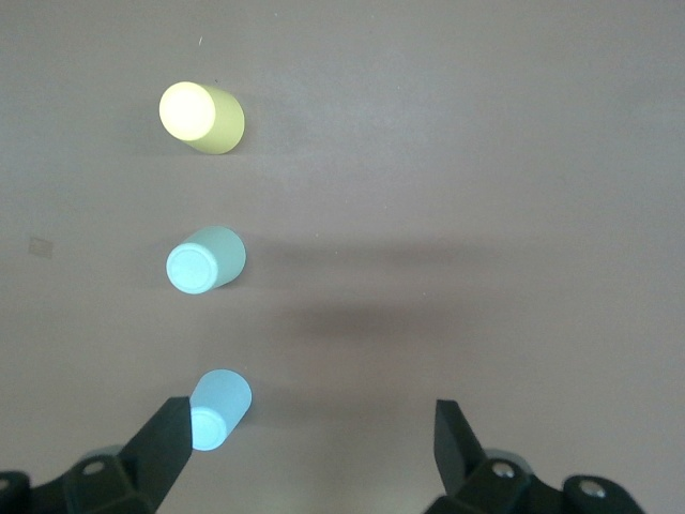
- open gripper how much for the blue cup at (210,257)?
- Approximately 6.3 cm.
